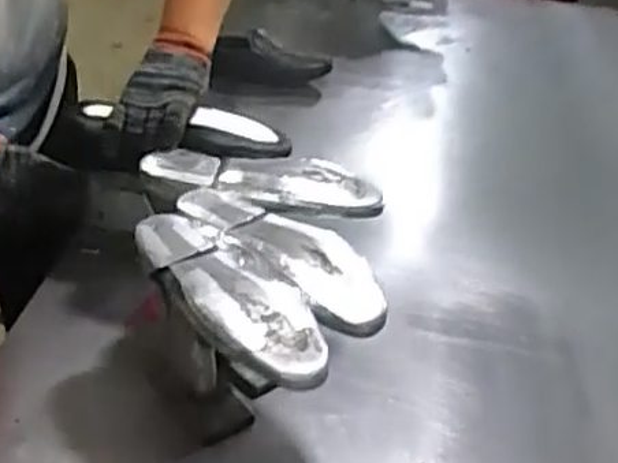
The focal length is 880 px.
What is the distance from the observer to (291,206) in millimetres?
954

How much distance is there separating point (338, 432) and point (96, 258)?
426mm

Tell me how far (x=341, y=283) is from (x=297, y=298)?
4.4cm

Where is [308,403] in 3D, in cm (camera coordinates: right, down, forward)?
(-0.2, 18.6, 93.9)

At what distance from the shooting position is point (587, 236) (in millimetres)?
1671

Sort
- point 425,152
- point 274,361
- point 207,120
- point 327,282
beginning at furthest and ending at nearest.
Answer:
point 425,152 → point 207,120 → point 327,282 → point 274,361

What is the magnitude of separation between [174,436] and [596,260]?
104.8cm

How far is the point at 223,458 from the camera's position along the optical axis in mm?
844

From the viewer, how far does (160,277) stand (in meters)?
0.824

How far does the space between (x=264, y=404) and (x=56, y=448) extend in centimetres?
22.2

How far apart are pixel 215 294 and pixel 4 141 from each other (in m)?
0.495

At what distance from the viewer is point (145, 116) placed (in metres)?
1.022

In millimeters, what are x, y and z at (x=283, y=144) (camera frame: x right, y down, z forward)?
(-32, -102, 1058)

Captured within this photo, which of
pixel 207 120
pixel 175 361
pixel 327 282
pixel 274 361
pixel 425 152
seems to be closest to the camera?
pixel 274 361

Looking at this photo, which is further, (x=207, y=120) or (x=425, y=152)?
(x=425, y=152)

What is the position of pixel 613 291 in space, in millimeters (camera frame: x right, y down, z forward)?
(554, 114, 1665)

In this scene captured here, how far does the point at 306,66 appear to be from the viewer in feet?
5.260

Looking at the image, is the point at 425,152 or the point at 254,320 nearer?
the point at 254,320

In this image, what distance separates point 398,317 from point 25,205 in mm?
505

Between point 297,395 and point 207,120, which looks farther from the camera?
point 207,120

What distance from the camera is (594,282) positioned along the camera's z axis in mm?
1663

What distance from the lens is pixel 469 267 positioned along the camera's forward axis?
1.211 metres

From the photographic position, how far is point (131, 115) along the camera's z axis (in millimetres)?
1028
